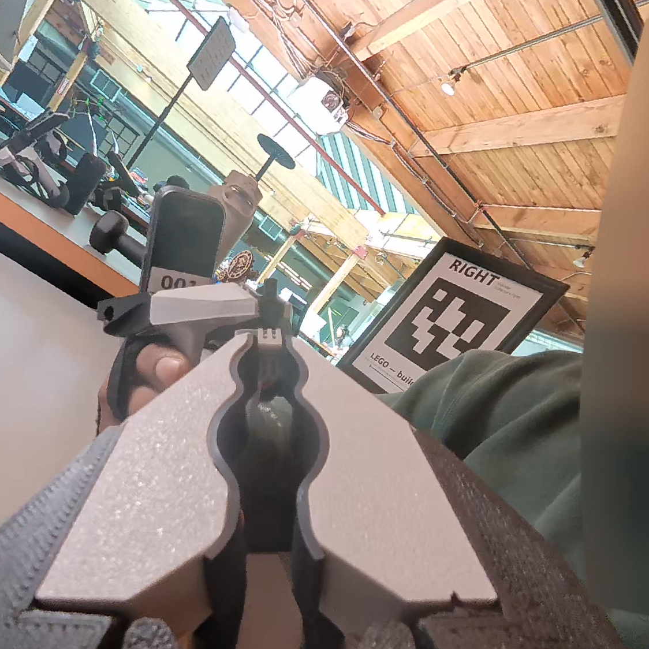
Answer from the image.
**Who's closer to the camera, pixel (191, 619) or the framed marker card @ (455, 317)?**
pixel (191, 619)

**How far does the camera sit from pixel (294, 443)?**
around 4.2 inches

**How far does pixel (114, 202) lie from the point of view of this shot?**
around 49.9 inches

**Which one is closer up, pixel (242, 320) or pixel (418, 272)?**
pixel (242, 320)

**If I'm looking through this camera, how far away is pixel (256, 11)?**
around 199.9 inches

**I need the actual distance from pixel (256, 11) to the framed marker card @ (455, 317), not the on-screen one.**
around 210.0 inches

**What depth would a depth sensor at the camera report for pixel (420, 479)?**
around 3.3 inches

